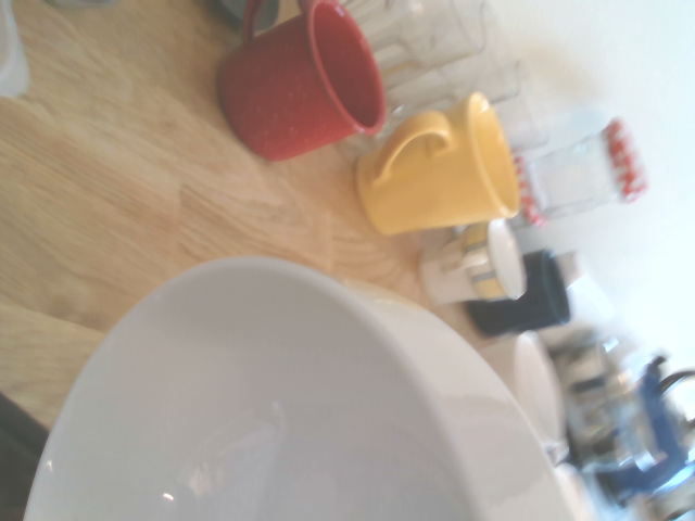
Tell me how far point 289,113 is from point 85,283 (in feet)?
0.538

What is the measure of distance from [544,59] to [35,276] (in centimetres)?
55.8

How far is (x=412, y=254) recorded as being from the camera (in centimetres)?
62.9

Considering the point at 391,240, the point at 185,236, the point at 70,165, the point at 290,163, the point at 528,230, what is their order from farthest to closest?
the point at 528,230 → the point at 391,240 → the point at 290,163 → the point at 185,236 → the point at 70,165

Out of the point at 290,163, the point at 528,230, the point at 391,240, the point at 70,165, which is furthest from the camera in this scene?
the point at 528,230

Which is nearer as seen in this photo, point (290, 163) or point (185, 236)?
point (185, 236)

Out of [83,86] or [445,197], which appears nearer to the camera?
[83,86]

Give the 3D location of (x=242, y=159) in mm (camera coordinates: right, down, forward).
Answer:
(-70, -63, 431)

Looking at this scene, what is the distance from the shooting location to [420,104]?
61.1cm

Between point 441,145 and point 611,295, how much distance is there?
0.519m

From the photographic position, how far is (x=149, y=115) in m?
0.365

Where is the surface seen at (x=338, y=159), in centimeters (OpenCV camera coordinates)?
(-0.9, -8.1, 54.8)

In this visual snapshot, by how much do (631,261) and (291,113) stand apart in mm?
613

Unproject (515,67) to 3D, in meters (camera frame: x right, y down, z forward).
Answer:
(0.151, -0.172, 0.604)

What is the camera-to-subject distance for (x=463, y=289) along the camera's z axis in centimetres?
60.6

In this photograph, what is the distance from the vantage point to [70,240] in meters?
0.301

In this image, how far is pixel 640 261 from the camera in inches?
33.67

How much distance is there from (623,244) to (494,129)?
0.364 m

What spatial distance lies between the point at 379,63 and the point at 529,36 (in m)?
0.184

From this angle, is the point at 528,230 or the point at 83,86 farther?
the point at 528,230

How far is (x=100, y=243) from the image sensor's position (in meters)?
0.316

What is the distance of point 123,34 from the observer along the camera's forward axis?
363 mm

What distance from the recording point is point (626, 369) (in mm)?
942
